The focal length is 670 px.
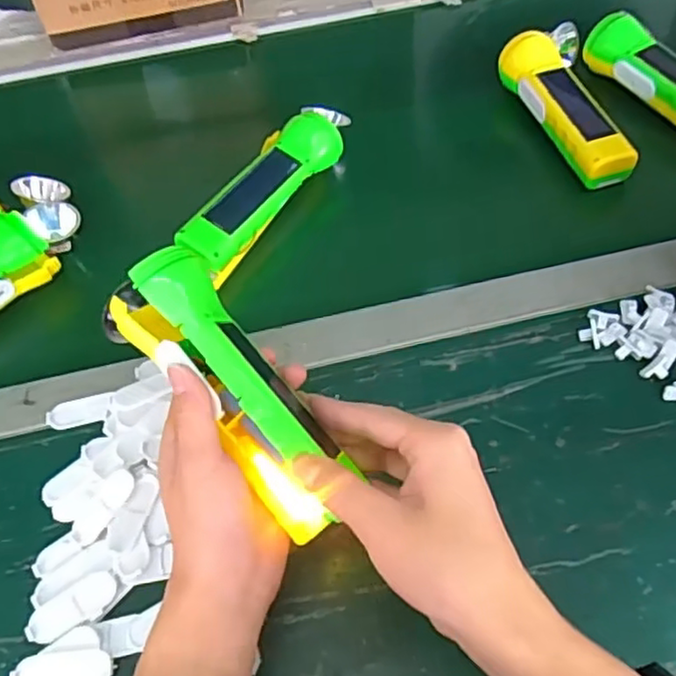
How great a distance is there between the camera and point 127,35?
720mm

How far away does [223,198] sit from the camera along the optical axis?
1.697 ft

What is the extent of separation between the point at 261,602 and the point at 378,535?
73mm

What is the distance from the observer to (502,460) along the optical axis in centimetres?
41.2

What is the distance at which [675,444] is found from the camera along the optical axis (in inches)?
15.86

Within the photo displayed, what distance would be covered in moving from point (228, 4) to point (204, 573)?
0.616m

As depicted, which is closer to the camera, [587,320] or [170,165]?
[587,320]

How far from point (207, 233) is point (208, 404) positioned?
0.642 feet

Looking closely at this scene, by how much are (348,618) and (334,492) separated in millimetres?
95

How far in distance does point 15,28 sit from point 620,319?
722mm

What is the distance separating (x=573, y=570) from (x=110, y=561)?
260mm

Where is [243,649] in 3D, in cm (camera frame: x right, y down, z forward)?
(-4.4, 14.6, 31.3)

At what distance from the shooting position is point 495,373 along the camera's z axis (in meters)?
0.443

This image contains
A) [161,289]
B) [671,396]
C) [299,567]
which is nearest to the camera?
[161,289]

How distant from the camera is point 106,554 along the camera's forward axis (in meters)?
0.382

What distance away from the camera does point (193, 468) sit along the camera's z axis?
1.042ft

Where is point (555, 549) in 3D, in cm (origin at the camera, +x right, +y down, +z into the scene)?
(12.4, 12.1, 38.1)

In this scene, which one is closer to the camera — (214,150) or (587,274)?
(587,274)

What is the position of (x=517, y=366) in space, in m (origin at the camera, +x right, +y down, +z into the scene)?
(0.120, 0.019, 0.445)

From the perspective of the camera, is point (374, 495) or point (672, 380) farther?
point (672, 380)

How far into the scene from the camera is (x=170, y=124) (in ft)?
2.613

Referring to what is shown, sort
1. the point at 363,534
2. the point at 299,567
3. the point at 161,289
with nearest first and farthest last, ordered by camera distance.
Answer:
the point at 363,534 < the point at 161,289 < the point at 299,567

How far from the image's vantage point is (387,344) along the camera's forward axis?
0.463 meters
